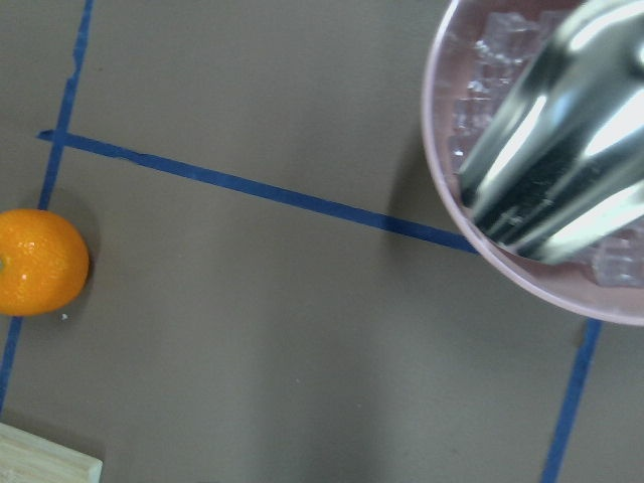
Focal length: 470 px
Find the distance between the spot at x=224, y=209 and the camera.
Answer: 34.1 cm
What's the depth to the spot at x=82, y=447?
Answer: 36.0 cm
Work out how far the spot at x=20, y=101 is from the spot at x=82, y=447.
Answer: 27.4 cm
What's the distance to the spot at x=6, y=87 from the camera position?
Answer: 36.2 cm
Checking: how far is the spot at x=65, y=257 from my camera right now?
Answer: 31.8 cm
Depth reading at the spot at x=339, y=183?
Answer: 32.9 cm
